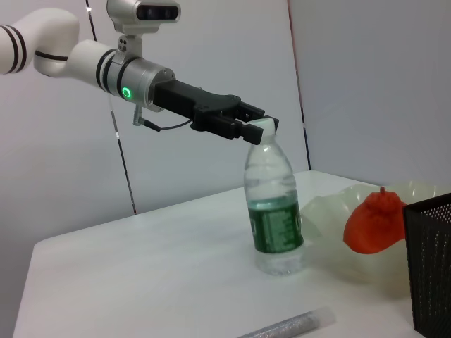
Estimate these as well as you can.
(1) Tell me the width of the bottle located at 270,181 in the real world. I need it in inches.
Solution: 2.3 inches
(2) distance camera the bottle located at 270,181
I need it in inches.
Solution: 18.8 inches
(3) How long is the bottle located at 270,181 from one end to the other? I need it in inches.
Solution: 7.1 inches
